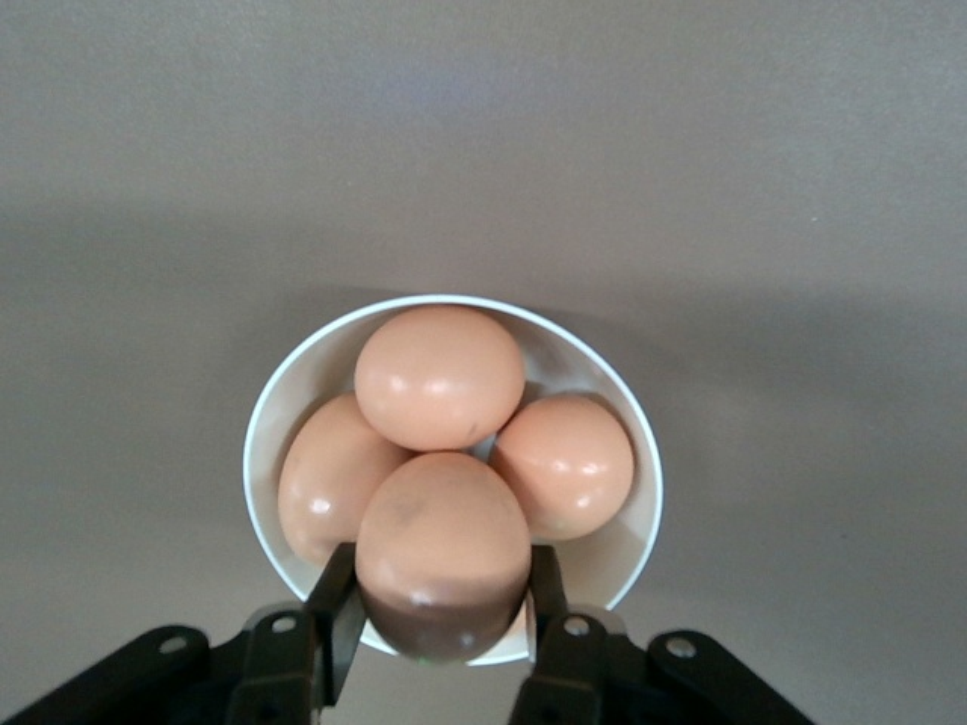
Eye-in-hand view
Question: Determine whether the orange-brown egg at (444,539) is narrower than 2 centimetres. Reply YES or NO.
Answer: NO

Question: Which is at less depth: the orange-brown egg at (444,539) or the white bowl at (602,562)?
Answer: the orange-brown egg

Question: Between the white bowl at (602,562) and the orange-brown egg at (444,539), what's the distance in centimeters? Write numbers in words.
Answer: six centimetres

